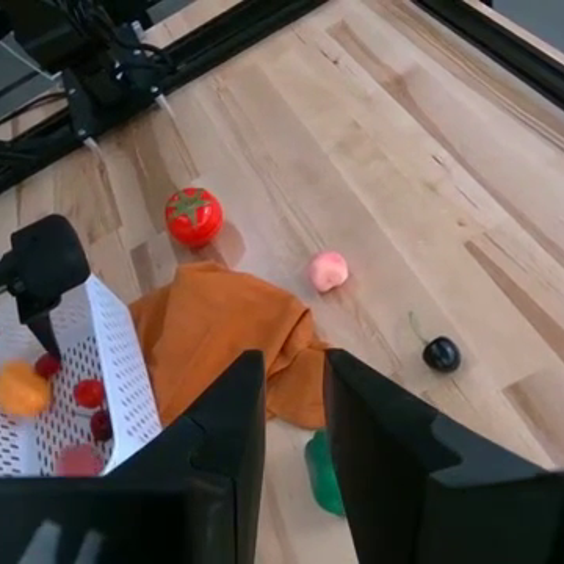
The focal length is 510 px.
> Report the horizontal and vertical correction that brings the gripper in line with the red cherry at (90,390).
left: 14.5 centimeters and down: 17.6 centimeters
> How far away along the pointing direction is the red cherry at (90,390) from the gripper fingertips?
around 26.5 centimeters
> How would you describe where the orange toy fruit at (19,384) is, relative to the fingers, on all three gripper axes?
left: 20.8 centimeters, down: 17.6 centimeters and forward: 27.4 centimeters
> Sideways move to line up with the red tomato at (195,212), please.
left: 6.3 centimeters
> Find the distance between the red tomato at (195,212) and the camera.
around 46.6 centimeters
